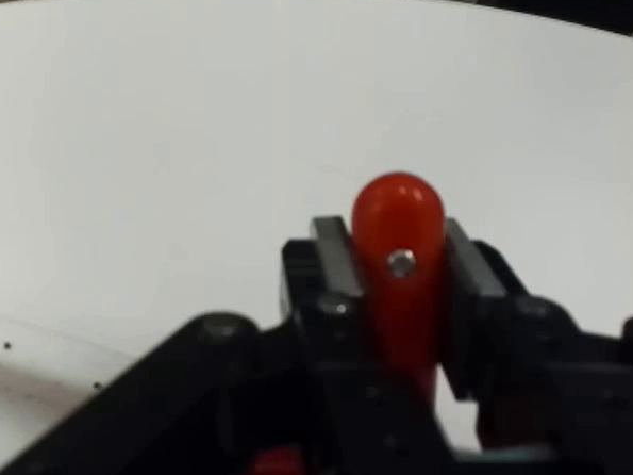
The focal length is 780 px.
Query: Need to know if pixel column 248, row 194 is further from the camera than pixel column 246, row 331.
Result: Yes
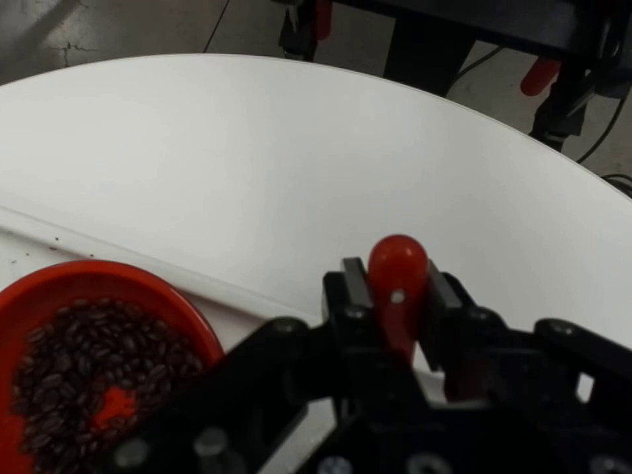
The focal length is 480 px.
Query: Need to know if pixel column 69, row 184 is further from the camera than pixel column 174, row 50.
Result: No
